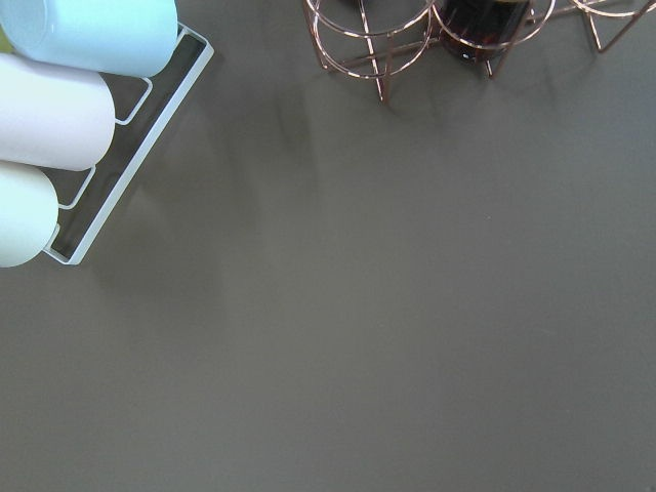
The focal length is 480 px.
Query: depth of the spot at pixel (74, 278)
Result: The range from the camera to the spot at pixel (74, 278) is 41.7cm.
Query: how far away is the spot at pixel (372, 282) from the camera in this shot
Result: Relative to the camera, the spot at pixel (372, 282) sits at a depth of 39.2cm.
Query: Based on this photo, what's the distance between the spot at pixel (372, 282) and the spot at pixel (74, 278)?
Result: The spot at pixel (372, 282) and the spot at pixel (74, 278) sit about 26.0cm from each other.
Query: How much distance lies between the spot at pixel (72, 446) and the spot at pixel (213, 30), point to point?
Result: The distance of the spot at pixel (72, 446) from the spot at pixel (213, 30) is about 38.2cm.
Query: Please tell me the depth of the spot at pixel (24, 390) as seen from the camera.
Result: The distance between the lens and the spot at pixel (24, 390) is 41.4cm.
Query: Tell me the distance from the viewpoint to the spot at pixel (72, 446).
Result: The z-distance from the camera to the spot at pixel (72, 446) is 40.5cm.
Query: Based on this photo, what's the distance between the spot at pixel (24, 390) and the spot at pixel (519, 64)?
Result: The segment joining the spot at pixel (24, 390) and the spot at pixel (519, 64) has a length of 50.6cm.
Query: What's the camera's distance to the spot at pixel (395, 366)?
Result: The distance between the lens and the spot at pixel (395, 366) is 38.4cm.
